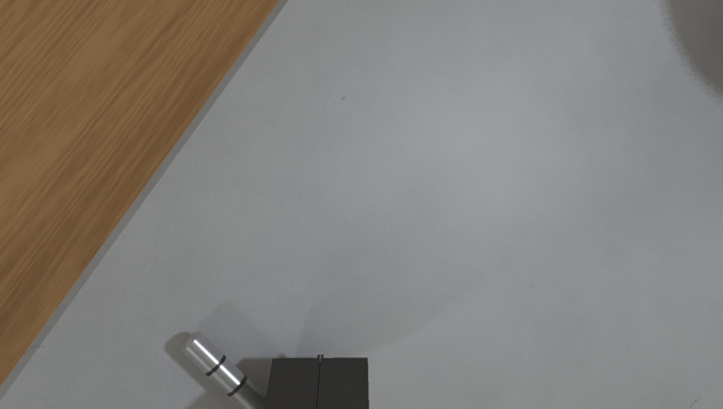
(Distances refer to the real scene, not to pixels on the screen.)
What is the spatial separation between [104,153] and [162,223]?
3.104 feet

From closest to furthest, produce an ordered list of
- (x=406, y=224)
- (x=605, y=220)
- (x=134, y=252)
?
1. (x=134, y=252)
2. (x=406, y=224)
3. (x=605, y=220)

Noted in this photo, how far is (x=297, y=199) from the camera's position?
0.561ft

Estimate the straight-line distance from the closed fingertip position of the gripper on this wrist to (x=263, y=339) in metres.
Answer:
0.018

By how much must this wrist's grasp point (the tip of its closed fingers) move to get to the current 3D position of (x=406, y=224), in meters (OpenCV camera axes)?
(0.023, -0.037, 0.018)

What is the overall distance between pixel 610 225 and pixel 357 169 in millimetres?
86

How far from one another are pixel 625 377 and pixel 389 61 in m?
0.124

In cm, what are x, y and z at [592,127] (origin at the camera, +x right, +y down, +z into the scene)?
(7.3, -2.4, 20.2)

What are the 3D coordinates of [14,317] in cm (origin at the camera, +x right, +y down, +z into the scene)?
(-53.3, 17.4, 98.2)

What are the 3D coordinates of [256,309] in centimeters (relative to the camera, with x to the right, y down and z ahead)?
(-2.7, 2.7, 16.7)

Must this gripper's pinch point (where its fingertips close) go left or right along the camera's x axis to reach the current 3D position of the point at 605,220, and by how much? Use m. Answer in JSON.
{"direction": "right", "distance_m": 0.087}

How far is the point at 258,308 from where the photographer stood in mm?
167

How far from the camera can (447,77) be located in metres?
0.186

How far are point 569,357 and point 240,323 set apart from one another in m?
0.102

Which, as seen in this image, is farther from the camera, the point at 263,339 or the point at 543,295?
the point at 543,295

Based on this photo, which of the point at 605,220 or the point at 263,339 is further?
the point at 605,220

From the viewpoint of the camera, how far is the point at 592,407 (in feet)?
0.651

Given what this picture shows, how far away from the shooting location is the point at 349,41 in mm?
177

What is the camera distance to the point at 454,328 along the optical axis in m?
0.184

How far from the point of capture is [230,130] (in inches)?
6.53

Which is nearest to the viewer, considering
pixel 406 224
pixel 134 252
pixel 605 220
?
pixel 134 252

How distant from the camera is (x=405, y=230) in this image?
0.592 ft

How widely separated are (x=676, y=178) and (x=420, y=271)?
0.317 feet

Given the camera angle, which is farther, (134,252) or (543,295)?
(543,295)

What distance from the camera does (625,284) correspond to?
0.204 metres

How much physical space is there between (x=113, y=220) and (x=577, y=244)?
954 millimetres
